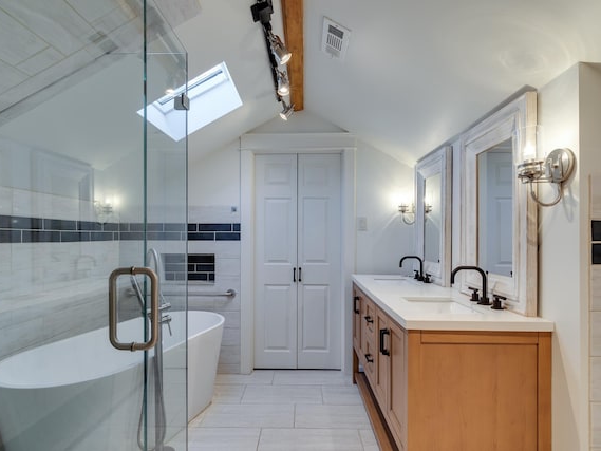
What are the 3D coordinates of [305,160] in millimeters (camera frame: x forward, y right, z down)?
(3142, 54, -644)

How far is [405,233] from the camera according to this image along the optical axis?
295cm

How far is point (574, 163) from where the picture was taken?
118 cm

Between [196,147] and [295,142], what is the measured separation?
0.89 meters

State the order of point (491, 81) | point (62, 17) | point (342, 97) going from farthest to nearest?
point (342, 97), point (491, 81), point (62, 17)

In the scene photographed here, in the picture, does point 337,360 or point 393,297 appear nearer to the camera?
point 393,297

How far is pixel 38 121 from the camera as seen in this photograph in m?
1.43

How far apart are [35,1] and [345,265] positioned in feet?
8.29

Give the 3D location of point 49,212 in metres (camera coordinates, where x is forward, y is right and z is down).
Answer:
(1.55, -1.20, -0.06)

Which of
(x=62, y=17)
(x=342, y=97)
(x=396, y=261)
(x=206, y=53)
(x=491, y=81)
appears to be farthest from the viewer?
(x=396, y=261)

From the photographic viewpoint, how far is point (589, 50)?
1095 mm

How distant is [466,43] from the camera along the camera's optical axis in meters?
1.36

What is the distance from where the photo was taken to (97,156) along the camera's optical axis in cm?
167

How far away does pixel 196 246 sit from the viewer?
9.93ft

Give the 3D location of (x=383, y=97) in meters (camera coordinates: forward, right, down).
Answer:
(2.11, 0.55, -0.85)

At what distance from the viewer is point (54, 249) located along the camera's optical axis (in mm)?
1572

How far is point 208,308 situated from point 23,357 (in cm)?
163

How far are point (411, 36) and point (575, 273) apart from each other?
47.8 inches

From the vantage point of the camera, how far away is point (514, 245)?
1455 millimetres

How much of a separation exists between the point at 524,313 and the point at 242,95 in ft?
7.17

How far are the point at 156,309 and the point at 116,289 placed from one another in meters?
0.18

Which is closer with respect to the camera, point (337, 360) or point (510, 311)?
point (510, 311)

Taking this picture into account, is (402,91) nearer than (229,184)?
Yes
